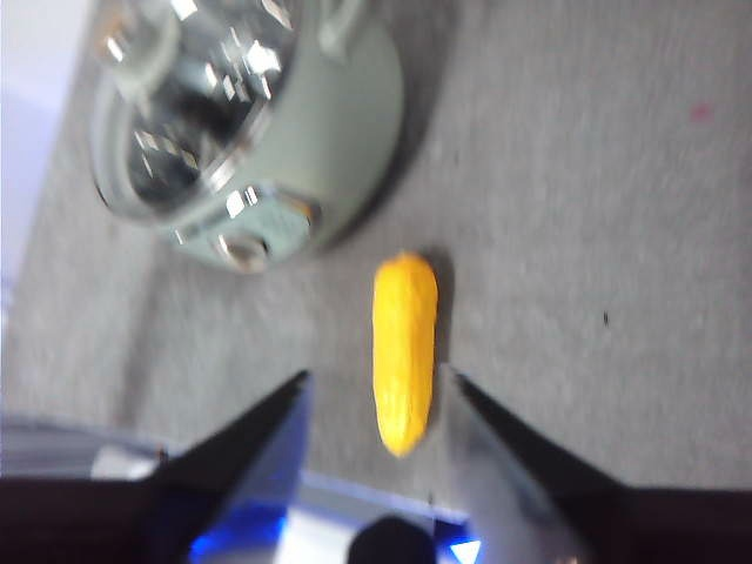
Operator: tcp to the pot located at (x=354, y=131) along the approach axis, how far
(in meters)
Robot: Looks like 0.271 meters.
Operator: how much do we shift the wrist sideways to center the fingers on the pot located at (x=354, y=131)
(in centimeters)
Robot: Estimate: 2.1 centimeters to the left.
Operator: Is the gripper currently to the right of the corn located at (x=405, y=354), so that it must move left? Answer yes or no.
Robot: No
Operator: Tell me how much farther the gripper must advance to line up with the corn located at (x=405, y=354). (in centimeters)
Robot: Still 19.8 centimeters.
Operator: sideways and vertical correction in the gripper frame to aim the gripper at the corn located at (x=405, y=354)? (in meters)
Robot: It's 0.014 meters to the right and 0.103 meters down.
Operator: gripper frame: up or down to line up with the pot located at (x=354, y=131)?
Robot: To aim directly at the pot located at (x=354, y=131), the end effector must shift, in its own frame, up.
